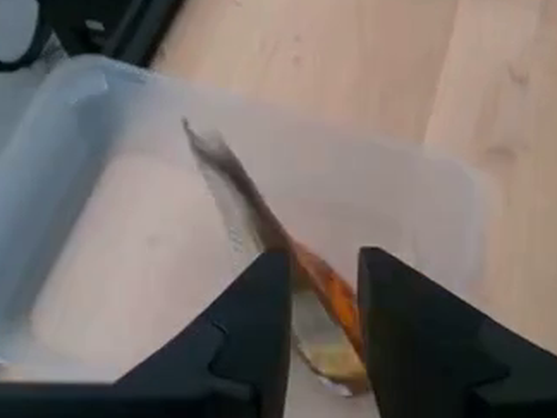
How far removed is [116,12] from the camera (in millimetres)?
728

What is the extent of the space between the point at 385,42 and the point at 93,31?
58.9 cm

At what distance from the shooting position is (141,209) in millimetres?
270

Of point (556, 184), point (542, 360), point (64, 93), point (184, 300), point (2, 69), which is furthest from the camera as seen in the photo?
point (2, 69)

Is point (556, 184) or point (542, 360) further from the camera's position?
point (556, 184)

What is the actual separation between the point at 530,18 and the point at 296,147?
0.557ft

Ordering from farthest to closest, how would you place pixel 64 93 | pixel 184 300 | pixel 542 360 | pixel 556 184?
1. pixel 556 184
2. pixel 184 300
3. pixel 64 93
4. pixel 542 360

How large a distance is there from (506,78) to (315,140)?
0.409 ft

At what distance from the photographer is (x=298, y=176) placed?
0.873 ft

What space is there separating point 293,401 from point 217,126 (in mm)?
124

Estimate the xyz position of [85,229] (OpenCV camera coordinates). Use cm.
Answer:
(-9.2, 1.0, 26.5)

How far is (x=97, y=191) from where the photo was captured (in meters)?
0.271

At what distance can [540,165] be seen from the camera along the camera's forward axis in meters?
0.280

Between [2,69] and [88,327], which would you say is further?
[2,69]

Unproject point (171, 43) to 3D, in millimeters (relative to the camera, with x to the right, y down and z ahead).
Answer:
(-61, -94, 312)

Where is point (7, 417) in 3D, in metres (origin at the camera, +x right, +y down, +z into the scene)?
(-0.017, 0.013, 0.036)

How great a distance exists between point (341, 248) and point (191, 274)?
0.231 ft

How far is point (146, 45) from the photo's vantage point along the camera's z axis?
0.976ft

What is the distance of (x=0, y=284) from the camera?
0.225 metres

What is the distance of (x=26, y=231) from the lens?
0.234 meters

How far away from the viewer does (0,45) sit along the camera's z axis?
1338mm

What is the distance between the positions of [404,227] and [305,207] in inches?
1.90

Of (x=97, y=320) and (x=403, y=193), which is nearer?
(x=97, y=320)
